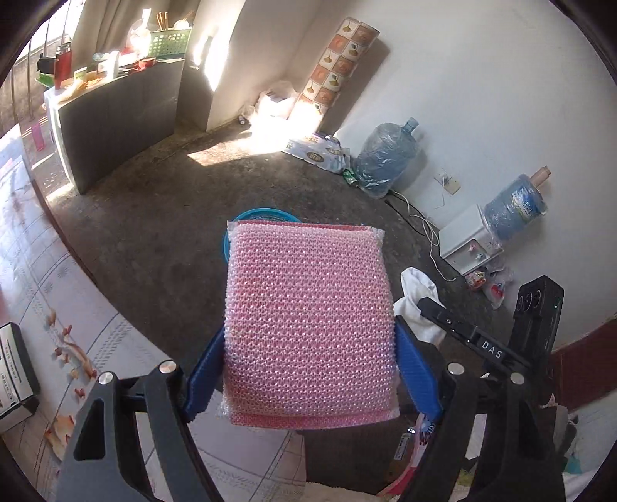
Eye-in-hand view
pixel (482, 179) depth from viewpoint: 104.7 cm
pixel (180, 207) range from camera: 73.7 cm
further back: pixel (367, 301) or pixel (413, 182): pixel (413, 182)
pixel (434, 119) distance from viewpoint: 98.2 cm
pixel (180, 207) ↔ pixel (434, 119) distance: 128.8 cm
